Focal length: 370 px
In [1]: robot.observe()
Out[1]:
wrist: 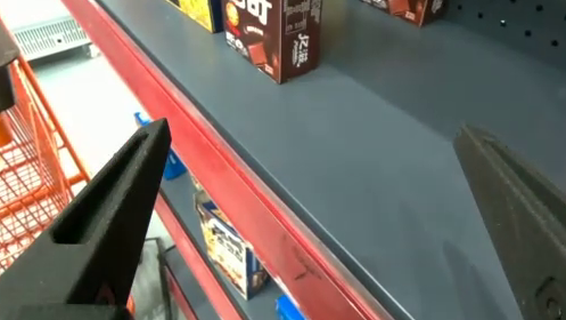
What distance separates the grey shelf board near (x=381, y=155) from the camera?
About 27.8 cm

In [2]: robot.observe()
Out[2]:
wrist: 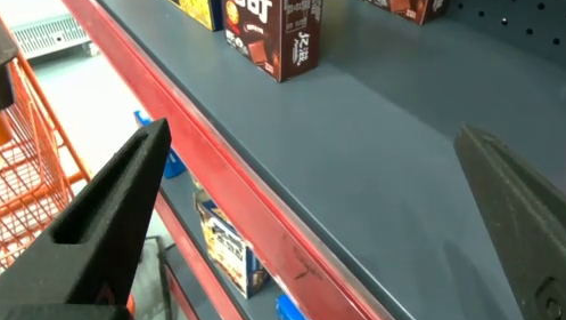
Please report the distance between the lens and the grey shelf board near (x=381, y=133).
About 29.2 cm

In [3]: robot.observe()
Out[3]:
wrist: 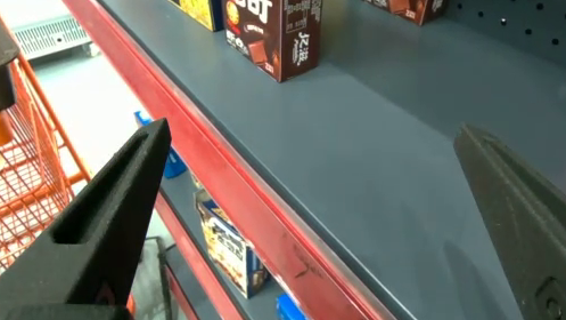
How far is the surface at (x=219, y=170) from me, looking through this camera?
About 30.4 cm

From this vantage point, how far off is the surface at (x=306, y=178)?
About 26.6 cm

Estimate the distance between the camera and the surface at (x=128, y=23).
About 41.1 cm

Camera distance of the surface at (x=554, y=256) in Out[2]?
About 7.8 cm

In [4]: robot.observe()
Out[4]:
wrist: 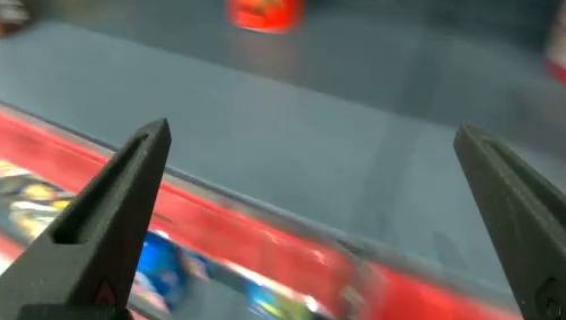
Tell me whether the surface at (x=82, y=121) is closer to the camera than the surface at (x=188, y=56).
Yes

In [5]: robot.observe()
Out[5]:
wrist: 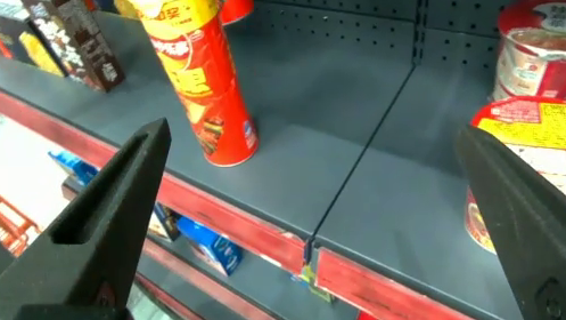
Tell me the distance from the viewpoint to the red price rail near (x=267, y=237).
About 37.8 cm

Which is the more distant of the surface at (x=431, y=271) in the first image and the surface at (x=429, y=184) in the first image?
The surface at (x=429, y=184) in the first image

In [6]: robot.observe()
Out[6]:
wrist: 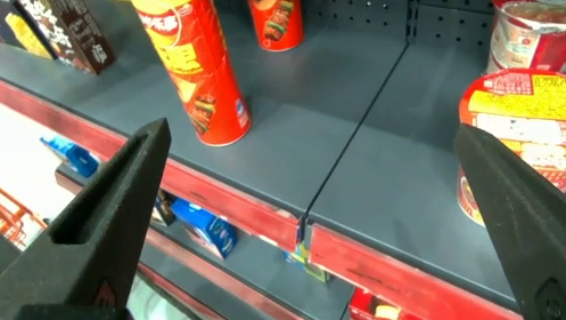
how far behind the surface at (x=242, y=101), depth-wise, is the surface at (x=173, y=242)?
About 43.2 cm

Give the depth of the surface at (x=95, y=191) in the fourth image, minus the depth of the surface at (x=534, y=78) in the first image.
-24.9 cm

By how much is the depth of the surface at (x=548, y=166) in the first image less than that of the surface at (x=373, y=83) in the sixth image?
17.8 cm

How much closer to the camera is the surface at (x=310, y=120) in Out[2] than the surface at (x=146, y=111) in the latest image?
19.1 cm

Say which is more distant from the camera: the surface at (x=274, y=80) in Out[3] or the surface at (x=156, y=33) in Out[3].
The surface at (x=156, y=33) in Out[3]

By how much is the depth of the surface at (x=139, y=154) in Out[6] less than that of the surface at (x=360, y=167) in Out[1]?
17.2 cm

